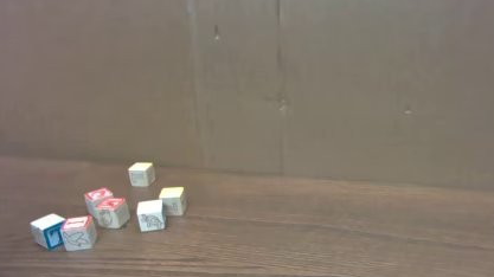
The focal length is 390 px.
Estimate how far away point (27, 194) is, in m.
0.610
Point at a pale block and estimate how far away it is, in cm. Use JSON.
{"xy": [78, 230], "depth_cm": 45.4}
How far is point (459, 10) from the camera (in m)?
0.493
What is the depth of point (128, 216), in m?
0.520
